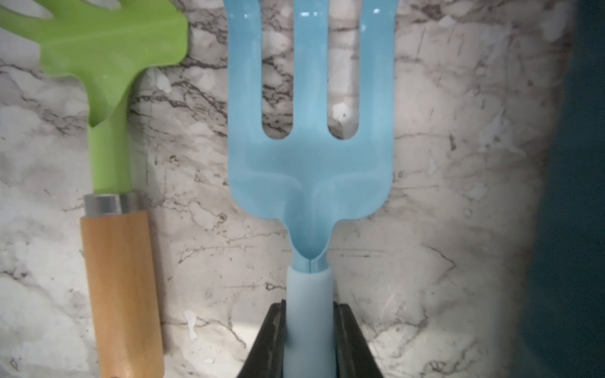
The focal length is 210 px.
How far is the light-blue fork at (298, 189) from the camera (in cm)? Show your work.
Actual span ≈ 6.6 cm
Edge pixels: (230, 189), (390, 189)
Span in the image = 390 - 230 = 160 px
Distance from the camera = focal length * actual span / span in the image = 210 * 6.6 / 160 = 8.7 cm
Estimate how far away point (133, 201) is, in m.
0.095
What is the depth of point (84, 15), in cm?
9.0
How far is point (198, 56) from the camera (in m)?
0.093
